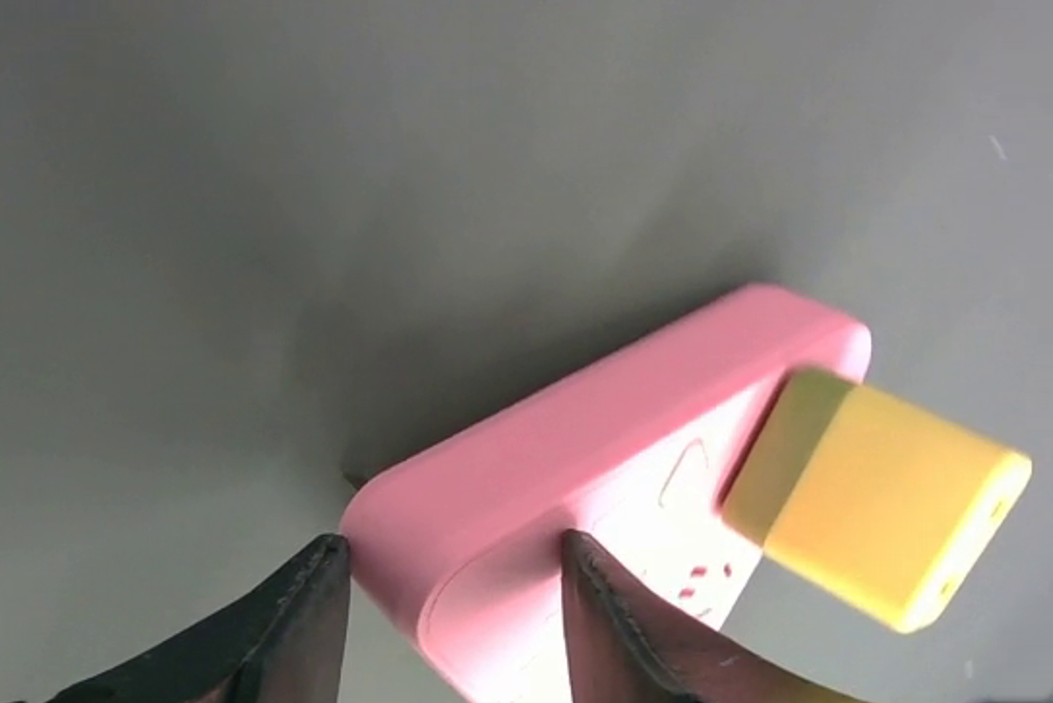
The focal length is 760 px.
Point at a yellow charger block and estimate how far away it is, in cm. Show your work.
Position in the image: (873, 496)
Edges: (824, 587), (918, 409)
Apparent size = sqrt((918 - 824)**2 + (587 - 409)**2) = 201 px
Real size ~ 4.2 cm
Depth = focal length * real size / apparent size = 760 * 4.2 / 201 = 15.9 cm
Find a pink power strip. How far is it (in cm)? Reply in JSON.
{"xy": [624, 452], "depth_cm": 14.7}
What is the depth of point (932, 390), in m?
0.252
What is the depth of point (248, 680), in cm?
8.3
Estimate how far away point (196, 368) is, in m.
0.148
